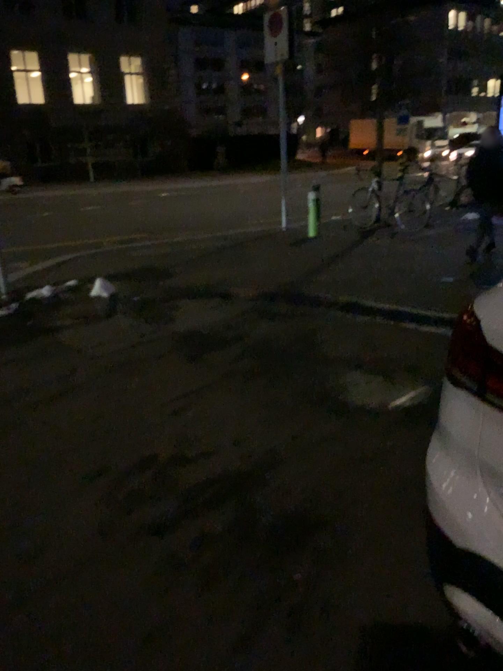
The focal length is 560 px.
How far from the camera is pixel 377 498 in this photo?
2365 millimetres

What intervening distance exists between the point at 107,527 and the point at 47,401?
52.2 inches

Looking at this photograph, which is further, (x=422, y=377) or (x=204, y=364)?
(x=204, y=364)

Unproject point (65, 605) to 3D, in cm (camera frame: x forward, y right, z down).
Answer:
(184, -60, 91)

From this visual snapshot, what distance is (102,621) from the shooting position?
1.77 metres

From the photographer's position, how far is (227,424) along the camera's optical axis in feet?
9.86

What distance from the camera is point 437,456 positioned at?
1438 mm

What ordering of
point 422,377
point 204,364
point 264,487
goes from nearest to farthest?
point 264,487
point 422,377
point 204,364

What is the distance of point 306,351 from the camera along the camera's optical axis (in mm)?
4012

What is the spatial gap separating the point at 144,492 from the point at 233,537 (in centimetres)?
49

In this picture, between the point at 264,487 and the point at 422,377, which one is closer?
the point at 264,487

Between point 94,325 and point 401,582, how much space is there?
3.36 metres

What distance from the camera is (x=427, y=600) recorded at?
5.99 feet

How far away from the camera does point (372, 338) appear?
4.29 m

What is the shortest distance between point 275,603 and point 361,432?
4.04ft

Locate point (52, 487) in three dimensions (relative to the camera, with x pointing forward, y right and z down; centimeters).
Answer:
(246, -87, 70)

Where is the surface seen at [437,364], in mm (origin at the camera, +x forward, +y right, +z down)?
(3840, 1280, 247)

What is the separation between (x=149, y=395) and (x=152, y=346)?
85 centimetres

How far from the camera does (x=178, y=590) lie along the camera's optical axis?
6.22 ft

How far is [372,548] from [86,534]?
108 centimetres

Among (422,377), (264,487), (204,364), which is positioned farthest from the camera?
(204,364)

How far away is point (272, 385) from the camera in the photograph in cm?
347
